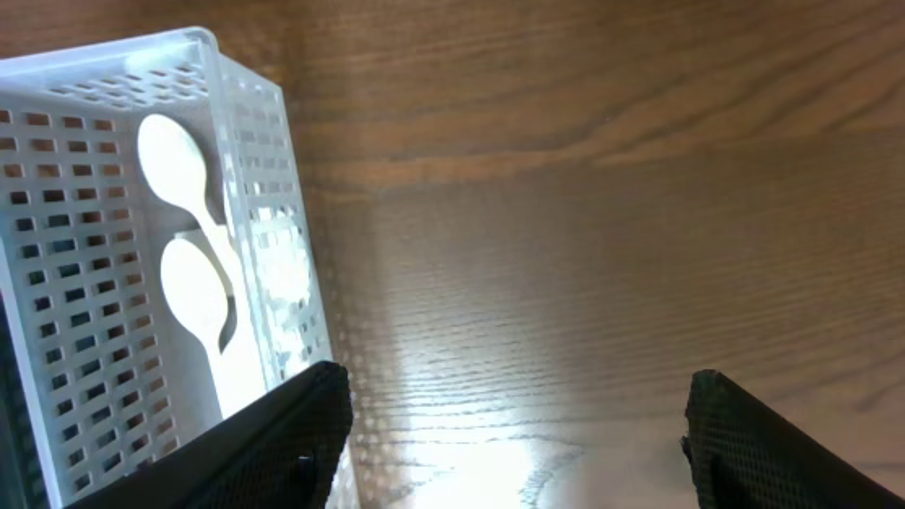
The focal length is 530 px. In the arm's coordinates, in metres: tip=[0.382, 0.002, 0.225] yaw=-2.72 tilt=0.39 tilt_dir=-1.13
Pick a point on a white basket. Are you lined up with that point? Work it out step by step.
White basket: pixel (114, 369)
Spot straight below the gripper: (519, 255)
Offset right in the image ≈ -0.229 m
Offset up in the image ≈ -0.064 m
Image right, in the arm's axes = (cos(yaw), sin(yaw)) = (cos(-2.72), sin(-2.72)) = (-0.912, -0.409)
Image up, in the arm's axes = (-sin(yaw), cos(yaw)) = (0.409, -0.912)
Move = offset right × image right + offset up × image up = -0.229 × (-0.912, -0.409) + (-0.064) × (0.409, -0.912) = (0.183, 0.152) m
Goal = tip + move = (0.382, 0.002) + (0.183, 0.152) = (0.565, 0.154) m
Length of the move = √(0.183² + 0.152²) = 0.238 m
Lined up (within 0.02 m)? 0.238 ≥ 0.02, so no
